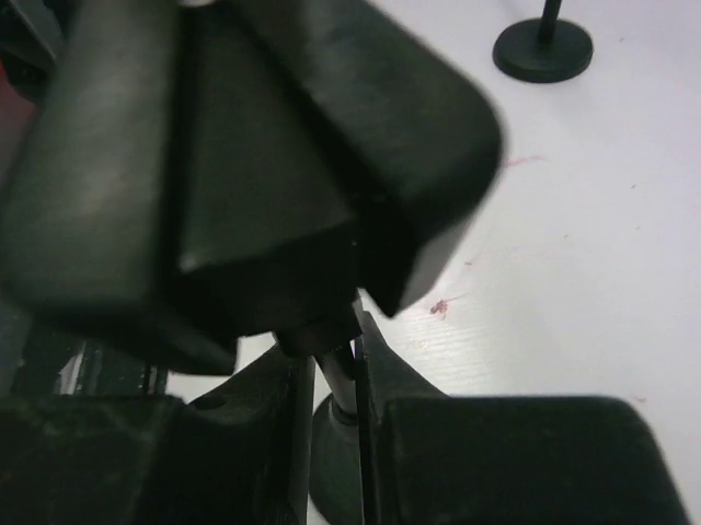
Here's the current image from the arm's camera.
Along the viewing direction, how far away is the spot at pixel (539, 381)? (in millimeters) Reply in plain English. The camera is separated from the spot at pixel (539, 381) by 314 millimeters.
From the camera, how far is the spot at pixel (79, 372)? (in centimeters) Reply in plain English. The spot at pixel (79, 372) appears at a camera distance of 37 centimeters.
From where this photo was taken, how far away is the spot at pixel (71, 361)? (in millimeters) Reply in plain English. The spot at pixel (71, 361) sits 379 millimeters from the camera.
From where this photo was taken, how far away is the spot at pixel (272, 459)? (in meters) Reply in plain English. From where the picture was taken, the spot at pixel (272, 459) is about 0.07 meters away.
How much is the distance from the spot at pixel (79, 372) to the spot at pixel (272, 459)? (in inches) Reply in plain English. The vector from the spot at pixel (79, 372) to the spot at pixel (272, 459) has a length of 15 inches.
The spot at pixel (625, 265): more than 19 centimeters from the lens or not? Yep.
